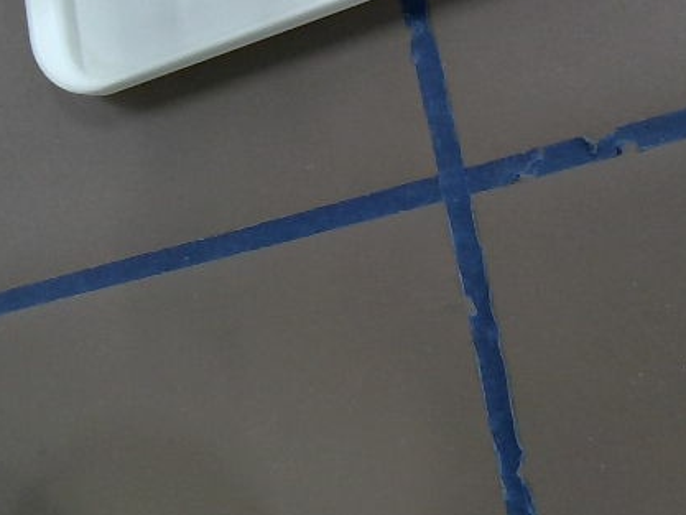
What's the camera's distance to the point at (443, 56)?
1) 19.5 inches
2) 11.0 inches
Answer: 2
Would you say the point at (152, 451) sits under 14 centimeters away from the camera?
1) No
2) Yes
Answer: 1
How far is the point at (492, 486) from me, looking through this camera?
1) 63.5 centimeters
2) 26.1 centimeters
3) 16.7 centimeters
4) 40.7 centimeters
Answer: 2
